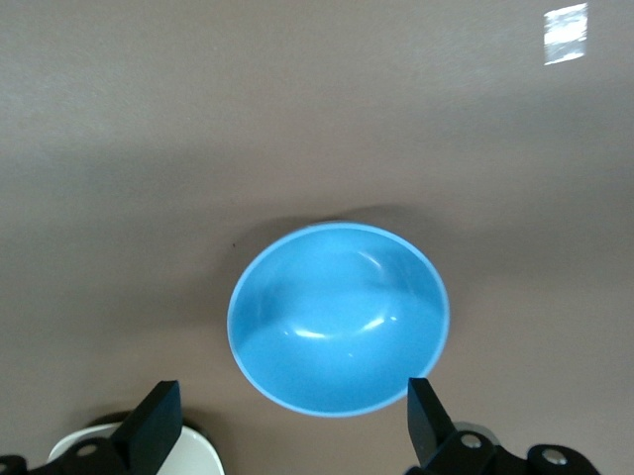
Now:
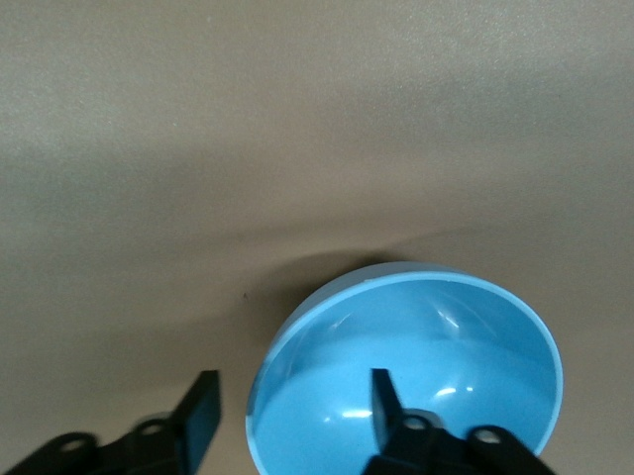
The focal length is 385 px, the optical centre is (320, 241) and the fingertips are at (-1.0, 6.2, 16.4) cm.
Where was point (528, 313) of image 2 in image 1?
[424, 262]
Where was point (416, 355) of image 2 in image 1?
[357, 294]
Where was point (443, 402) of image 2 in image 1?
[374, 327]
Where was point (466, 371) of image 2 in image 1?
[391, 306]
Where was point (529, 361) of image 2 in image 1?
[427, 296]
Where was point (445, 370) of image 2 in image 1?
[377, 305]
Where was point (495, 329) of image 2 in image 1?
[409, 275]
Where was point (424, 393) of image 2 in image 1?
[362, 322]
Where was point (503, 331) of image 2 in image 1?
[413, 277]
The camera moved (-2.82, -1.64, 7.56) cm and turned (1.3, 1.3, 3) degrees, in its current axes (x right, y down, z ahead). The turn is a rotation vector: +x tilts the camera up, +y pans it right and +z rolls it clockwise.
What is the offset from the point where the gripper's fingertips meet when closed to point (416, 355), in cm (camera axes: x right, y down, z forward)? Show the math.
Match in image 1: (357, 294)
Lens distortion: small
Corrected for the turn = (357, 294) rotated by (-1.3, -1.3, -3) degrees = (351, 301)
Parallax in x = 351 - 416 = -65 px
Pixels from centre = 351 - 320 = 31 px
Depth = (focal length * move right - pixels from centre * move ahead) / parallax = (385 * (-2.82) - 31 * 7.56) / (-65) = (-1085.7 - 234.36) / (-65) = -1320.06 / (-65) = 20.3 cm
Right of the camera = (x - centre x) * depth / focal length = (416 - 320) * 20.3 / 385 = 5.1 cm
Down from the camera = (y - centre y) * depth / focal length = (355 - 241) * 20.3 / 385 = 6.0 cm
From the fingertips = (right, down, depth) - fingertips = (5.1, 6.0, 20.3) - (-1.0, 6.2, 16.4) = (6.1, -0.2, 3.9) cm
If I closed now, would that point be between the fingertips? no
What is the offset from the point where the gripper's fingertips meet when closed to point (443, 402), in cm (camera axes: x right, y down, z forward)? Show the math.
Match in image 1: (374, 327)
Lens distortion: small
Corrected for the turn = (374, 327) rotated by (-1.3, -1.3, -3) degrees = (370, 333)
Parallax in x = 370 - 443 = -73 px
Pixels from centre = 370 - 320 = 50 px
Depth = (focal length * move right - pixels from centre * move ahead) / parallax = (385 * (-2.82) - 50 * 7.56) / (-73) = (-1085.7 - 378) / (-73) = -1463.7 / (-73) = 20.1 cm
Right of the camera = (x - centre x) * depth / focal length = (443 - 320) * 20.1 / 385 = 6.4 cm
Down from the camera = (y - centre y) * depth / focal length = (402 - 241) * 20.1 / 385 = 8.4 cm
From the fingertips = (right, down, depth) - fingertips = (6.4, 8.4, 20.1) - (-1.0, 6.2, 16.4) = (7.4, 2.2, 3.7) cm
If I closed now, would that point be between the fingertips? no
